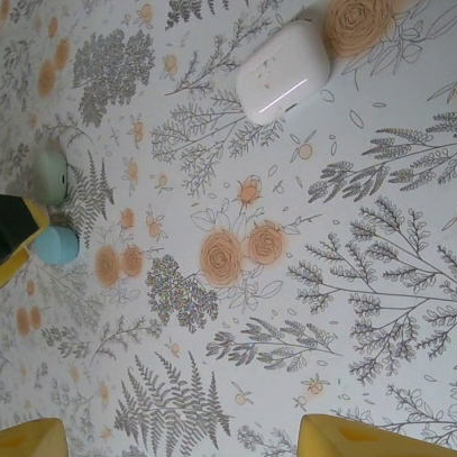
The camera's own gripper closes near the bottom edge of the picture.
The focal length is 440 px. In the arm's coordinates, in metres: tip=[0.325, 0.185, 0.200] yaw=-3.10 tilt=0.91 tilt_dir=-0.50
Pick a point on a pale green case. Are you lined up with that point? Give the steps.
Pale green case: at (51, 174)
Going straight down, the gripper lands at: (454, 329)
Error right in the image ≈ -0.361 m
Error up in the image ≈ 0.129 m
Image right, in the arm's axes = (cos(yaw), sin(yaw)) = (cos(-3.10), sin(-3.10)) = (-0.999, -0.042)
Image up, in the arm's axes = (-sin(yaw), cos(yaw)) = (0.042, -0.999)
Move = error right × image right + error up × image up = -0.361 × (-0.999, -0.042) + 0.129 × (0.042, -0.999) = (0.366, -0.114) m
Target = tip + move = (0.325, 0.185) + (0.366, -0.114) = (0.691, 0.071) m
Length of the move = √(0.366² + (-0.114)²) = 0.383 m
Lined up (within 0.02 m)? 0.383 ≥ 0.02, so no
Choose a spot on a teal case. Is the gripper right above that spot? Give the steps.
Teal case: at (55, 243)
Going straight down, the gripper lands at: (454, 329)
Error right in the image ≈ -0.355 m
Error up in the image ≈ 0.058 m
Image right, in the arm's axes = (cos(yaw), sin(yaw)) = (cos(-3.10), sin(-3.10)) = (-0.999, -0.042)
Image up, in the arm's axes = (-sin(yaw), cos(yaw)) = (0.042, -0.999)
Move = error right × image right + error up × image up = -0.355 × (-0.999, -0.042) + 0.058 × (0.042, -0.999) = (0.357, -0.043) m
Target = tip + move = (0.325, 0.185) + (0.357, -0.043) = (0.682, 0.142) m
Length of the move = √(0.357² + (-0.043)²) = 0.360 m
Lined up (within 0.02 m)? 0.360 ≥ 0.02, so no
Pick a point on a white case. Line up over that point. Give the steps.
White case: at (283, 71)
Going straight down, the gripper lands at: (454, 329)
Error right in the image ≈ -0.080 m
Error up in the image ≈ 0.147 m
Image right, in the arm's axes = (cos(yaw), sin(yaw)) = (cos(-3.10), sin(-3.10)) = (-0.999, -0.042)
Image up, in the arm's axes = (-sin(yaw), cos(yaw)) = (0.042, -0.999)
Move = error right × image right + error up × image up = -0.080 × (-0.999, -0.042) + 0.147 × (0.042, -0.999) = (0.086, -0.143) m
Target = tip + move = (0.325, 0.185) + (0.086, -0.143) = (0.411, 0.042) m
Length of the move = √(0.086² + (-0.143)²) = 0.167 m
Already lined up (within 0.02 m)? 0.167 ≥ 0.02, so no
